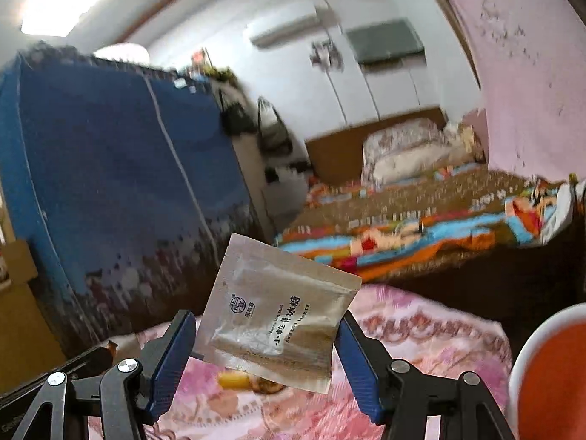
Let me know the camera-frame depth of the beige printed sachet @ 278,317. approximately 111 mm
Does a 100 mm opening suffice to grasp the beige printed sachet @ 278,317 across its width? yes
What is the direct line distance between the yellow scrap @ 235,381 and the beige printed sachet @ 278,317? approximately 151 mm
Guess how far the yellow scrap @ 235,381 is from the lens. approximately 223 mm
